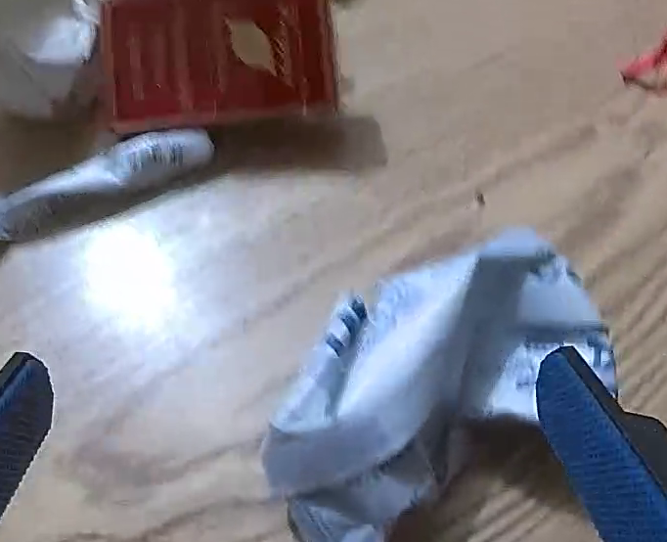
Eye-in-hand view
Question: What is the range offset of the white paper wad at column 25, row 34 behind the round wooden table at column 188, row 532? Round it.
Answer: Approximately 4cm.

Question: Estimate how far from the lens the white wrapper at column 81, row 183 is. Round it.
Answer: About 20cm from the camera.

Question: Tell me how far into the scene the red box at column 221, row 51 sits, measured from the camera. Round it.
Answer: 21cm or so.

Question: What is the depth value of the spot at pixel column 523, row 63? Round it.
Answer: 27cm, roughly.

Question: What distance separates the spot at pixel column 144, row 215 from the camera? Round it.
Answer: 21cm from the camera.

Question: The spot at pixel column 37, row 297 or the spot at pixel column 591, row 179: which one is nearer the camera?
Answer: Going with the spot at pixel column 37, row 297.

